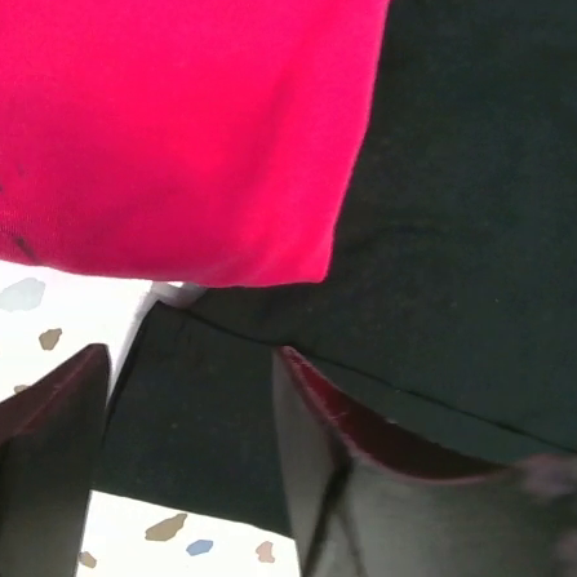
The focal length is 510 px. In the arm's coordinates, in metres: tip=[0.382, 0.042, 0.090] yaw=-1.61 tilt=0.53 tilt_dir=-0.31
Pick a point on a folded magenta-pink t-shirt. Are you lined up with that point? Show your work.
Folded magenta-pink t-shirt: at (119, 100)
Going straight down, the gripper lands at: (169, 269)
Gap right in the image ≈ -0.018 m
Gap up in the image ≈ 0.070 m
Image right, in the arm's axes = (cos(yaw), sin(yaw)) = (cos(-1.61), sin(-1.61)) = (-0.039, -0.999)
Image up, in the arm's axes = (-sin(yaw), cos(yaw)) = (0.999, -0.039)
Move = gap right × image right + gap up × image up = -0.018 × (-0.039, -0.999) + 0.070 × (0.999, -0.039) = (0.071, 0.015) m
Goal = tip + move = (0.382, 0.042) + (0.071, 0.015) = (0.453, 0.057) m
Length of the move = √(0.071² + 0.015²) = 0.073 m
Lined up (within 0.02 m)? 0.073 ≥ 0.02, so no
